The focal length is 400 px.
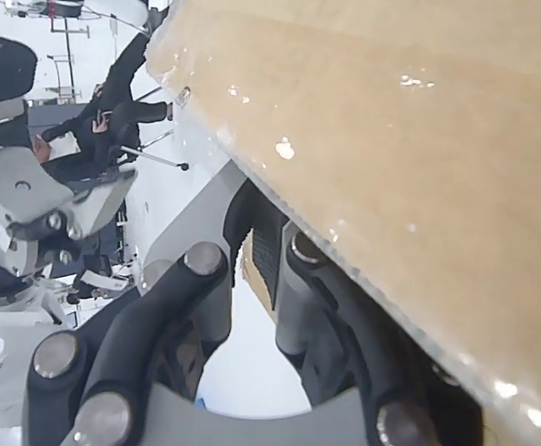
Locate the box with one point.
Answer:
(538, 21)

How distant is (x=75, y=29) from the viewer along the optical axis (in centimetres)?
518.2

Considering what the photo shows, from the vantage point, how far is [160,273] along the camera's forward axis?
0.090 meters

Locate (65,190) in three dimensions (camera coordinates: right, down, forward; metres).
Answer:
(-0.127, -0.019, 0.241)

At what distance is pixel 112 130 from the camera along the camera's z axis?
2261mm

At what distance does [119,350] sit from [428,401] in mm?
53

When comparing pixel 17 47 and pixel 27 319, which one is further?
pixel 27 319

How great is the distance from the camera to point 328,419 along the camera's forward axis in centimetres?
6.5

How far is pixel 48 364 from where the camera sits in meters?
0.074

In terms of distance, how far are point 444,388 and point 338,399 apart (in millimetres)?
19

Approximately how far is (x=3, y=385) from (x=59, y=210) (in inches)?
8.21

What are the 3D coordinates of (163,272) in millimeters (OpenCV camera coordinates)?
(-24, 11, 89)

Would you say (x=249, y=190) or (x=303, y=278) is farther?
(x=249, y=190)

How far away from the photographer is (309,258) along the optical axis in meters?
0.087

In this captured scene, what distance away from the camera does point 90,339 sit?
0.266ft

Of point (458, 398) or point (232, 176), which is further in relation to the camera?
point (232, 176)

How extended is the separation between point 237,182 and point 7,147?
0.206m

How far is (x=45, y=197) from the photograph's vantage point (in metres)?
0.235
